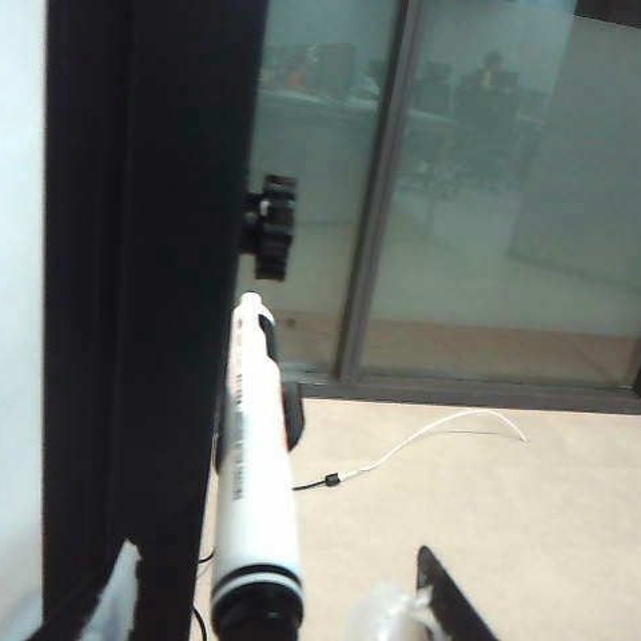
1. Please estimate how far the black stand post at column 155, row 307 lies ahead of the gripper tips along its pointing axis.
Close to 36 mm.
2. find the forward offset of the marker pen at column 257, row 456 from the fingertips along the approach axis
Roughly 28 mm.
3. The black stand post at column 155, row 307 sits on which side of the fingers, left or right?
left
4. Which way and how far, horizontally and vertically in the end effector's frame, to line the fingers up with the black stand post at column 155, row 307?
Move the gripper 26 mm to the left and 24 mm up.
